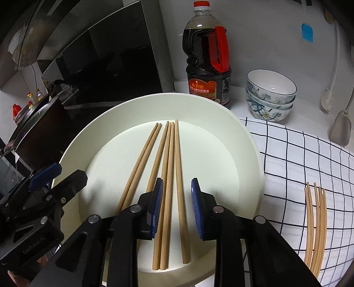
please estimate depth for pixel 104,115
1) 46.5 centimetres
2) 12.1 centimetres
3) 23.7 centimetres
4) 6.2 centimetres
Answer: 3) 23.7 centimetres
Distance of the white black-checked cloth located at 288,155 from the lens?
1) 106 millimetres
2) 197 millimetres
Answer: 2) 197 millimetres
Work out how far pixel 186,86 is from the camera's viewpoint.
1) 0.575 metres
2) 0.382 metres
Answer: 2) 0.382 metres
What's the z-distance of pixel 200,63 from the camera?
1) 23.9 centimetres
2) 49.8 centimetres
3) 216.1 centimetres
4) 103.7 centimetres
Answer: 1) 23.9 centimetres
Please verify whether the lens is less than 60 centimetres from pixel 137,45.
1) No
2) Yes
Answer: 2) Yes
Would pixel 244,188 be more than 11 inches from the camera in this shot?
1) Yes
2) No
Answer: 2) No
